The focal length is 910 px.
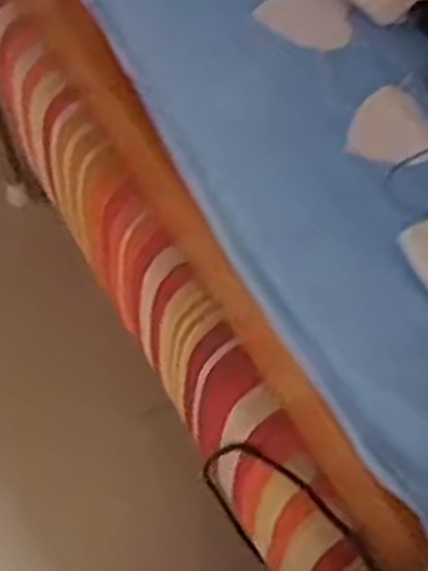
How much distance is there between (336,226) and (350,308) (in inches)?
1.96

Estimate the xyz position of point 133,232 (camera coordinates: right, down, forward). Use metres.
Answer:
(-0.063, -0.042, 0.716)

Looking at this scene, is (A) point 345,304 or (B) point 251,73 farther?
(B) point 251,73

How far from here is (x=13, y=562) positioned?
1157mm

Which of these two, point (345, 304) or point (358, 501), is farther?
point (358, 501)

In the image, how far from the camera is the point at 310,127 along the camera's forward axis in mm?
549

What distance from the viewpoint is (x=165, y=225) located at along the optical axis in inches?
27.02

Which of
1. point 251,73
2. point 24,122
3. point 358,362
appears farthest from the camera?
point 24,122

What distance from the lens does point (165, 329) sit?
2.234ft

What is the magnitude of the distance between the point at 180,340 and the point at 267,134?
0.623ft

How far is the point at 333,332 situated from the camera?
0.50m

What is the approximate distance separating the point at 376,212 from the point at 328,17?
0.490 feet

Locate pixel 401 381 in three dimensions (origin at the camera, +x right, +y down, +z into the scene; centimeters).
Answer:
(10.0, 5.1, 48.5)

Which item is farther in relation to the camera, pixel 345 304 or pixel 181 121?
pixel 181 121

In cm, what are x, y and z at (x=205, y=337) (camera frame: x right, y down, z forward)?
(-0.6, 3.8, 66.0)

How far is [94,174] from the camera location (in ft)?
2.43

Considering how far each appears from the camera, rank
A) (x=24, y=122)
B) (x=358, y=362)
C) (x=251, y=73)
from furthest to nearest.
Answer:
1. (x=24, y=122)
2. (x=251, y=73)
3. (x=358, y=362)

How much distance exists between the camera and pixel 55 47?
0.73 meters

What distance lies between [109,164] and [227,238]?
211mm

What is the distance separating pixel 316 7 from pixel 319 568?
366 mm

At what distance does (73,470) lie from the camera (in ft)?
4.14

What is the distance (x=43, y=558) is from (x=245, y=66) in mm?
812

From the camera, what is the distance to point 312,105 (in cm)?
55.5
